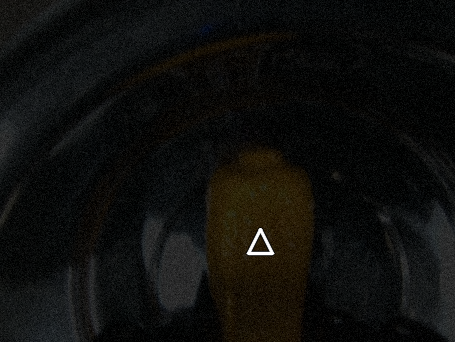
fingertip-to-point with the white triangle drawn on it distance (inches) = 1.9
